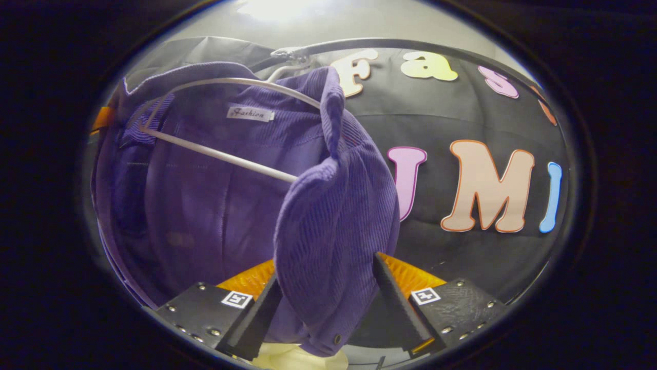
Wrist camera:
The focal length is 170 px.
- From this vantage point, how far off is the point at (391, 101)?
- 492 millimetres
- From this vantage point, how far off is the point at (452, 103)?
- 359 millimetres
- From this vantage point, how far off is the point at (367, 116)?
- 546 millimetres
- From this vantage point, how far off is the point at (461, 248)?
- 347 millimetres
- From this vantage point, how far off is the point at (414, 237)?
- 438 millimetres
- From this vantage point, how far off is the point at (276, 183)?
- 151 millimetres
